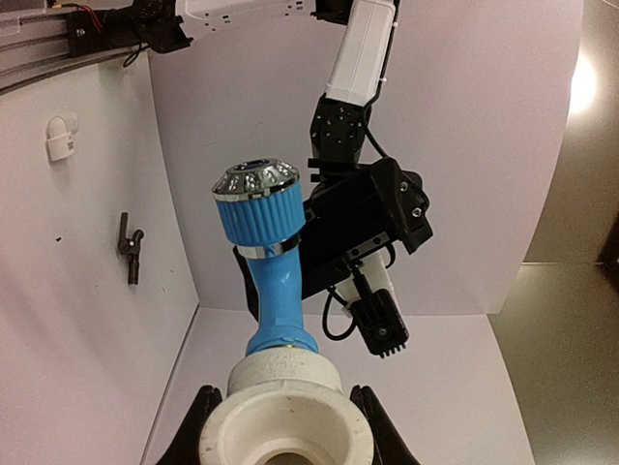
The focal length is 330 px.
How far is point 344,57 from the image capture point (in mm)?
341

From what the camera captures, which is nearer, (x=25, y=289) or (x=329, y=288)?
(x=329, y=288)

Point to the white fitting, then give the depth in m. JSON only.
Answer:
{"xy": [287, 412], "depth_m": 0.072}

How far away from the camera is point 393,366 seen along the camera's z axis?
83.4 centimetres

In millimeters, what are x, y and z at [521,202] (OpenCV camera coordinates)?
(570, -79, 737)

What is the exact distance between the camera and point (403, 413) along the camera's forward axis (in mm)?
716

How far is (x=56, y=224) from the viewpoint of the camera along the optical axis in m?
0.383

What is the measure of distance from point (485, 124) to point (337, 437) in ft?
2.485

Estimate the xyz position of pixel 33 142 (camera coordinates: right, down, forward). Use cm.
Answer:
(-34.8, -11.7, 32.3)

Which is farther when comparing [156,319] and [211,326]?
[211,326]

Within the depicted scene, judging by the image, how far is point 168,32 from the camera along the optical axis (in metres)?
0.392

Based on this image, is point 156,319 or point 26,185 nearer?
point 26,185

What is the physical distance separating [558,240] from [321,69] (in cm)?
133.1

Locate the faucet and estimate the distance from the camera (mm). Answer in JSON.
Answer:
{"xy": [272, 266], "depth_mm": 148}

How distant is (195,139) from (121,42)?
0.309 meters

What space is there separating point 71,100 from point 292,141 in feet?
1.483

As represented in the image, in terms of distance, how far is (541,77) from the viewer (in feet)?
1.832

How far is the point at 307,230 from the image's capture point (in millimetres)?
256

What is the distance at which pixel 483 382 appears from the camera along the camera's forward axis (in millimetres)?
766
